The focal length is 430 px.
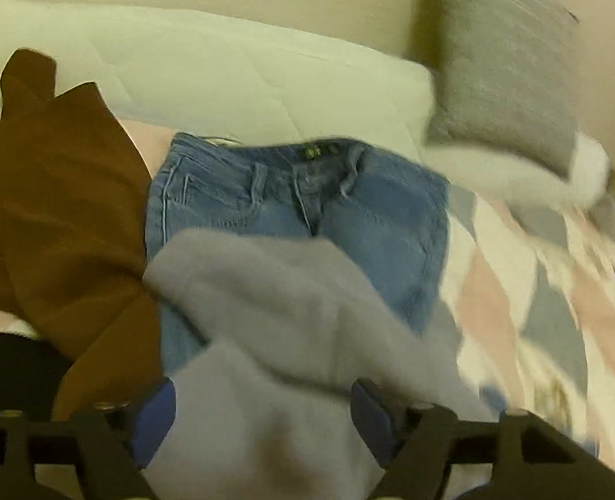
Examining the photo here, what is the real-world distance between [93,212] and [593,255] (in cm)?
77.0

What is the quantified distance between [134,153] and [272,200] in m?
0.16

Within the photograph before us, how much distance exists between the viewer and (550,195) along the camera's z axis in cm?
82.3

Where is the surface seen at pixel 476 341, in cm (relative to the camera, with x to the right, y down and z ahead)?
(19.1, 9.9, 45.2)

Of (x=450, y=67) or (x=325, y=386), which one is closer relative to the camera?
(x=325, y=386)

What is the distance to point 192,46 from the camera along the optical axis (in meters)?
0.52

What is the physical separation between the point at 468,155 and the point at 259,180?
42.6 cm

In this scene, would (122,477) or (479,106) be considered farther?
(479,106)

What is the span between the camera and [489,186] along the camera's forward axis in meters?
0.75

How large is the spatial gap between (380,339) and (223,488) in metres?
0.12

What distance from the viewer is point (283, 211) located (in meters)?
0.47

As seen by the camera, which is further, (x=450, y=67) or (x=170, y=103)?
(x=450, y=67)

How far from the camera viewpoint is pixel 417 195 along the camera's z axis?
42.2 centimetres

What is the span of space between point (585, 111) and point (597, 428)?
945mm

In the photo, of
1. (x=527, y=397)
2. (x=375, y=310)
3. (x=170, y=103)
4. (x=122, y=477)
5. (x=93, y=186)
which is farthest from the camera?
(x=170, y=103)

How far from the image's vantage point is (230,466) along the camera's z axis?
0.19m

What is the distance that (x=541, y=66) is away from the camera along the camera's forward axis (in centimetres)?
68.8

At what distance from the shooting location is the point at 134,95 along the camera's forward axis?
49.7 centimetres

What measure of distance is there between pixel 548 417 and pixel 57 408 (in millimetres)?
484

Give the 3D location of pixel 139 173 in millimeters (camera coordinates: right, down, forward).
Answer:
(-155, -74, 377)

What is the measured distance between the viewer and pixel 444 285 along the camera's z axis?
47.5 centimetres

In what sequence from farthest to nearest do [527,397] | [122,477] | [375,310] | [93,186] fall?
1. [527,397]
2. [93,186]
3. [375,310]
4. [122,477]

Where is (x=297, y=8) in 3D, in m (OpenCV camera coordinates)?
(-0.008, -0.422, 0.672)
